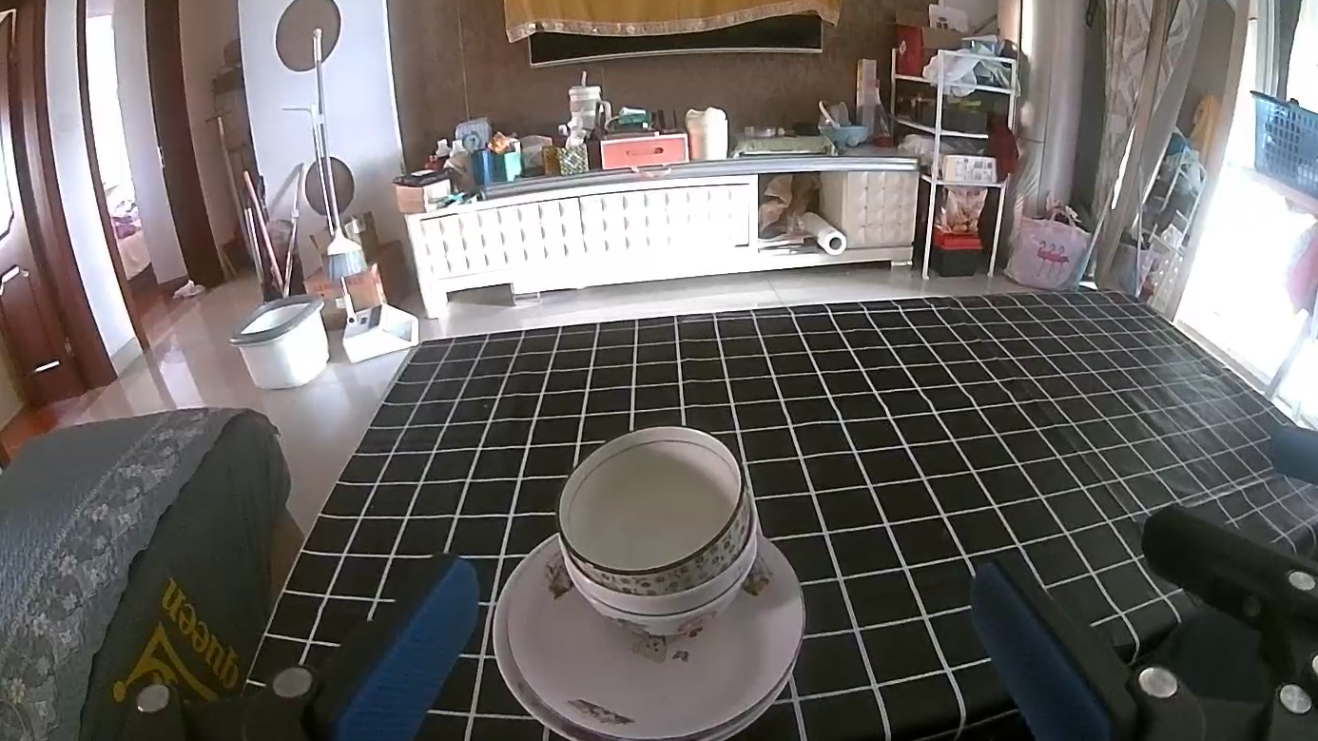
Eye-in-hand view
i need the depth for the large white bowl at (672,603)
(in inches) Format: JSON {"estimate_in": 10.9}
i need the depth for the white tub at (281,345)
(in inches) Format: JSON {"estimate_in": 54.4}
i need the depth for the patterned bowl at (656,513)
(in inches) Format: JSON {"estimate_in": 11.6}
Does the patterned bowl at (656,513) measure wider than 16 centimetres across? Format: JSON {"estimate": false}
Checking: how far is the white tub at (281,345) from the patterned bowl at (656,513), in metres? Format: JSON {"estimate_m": 1.689}
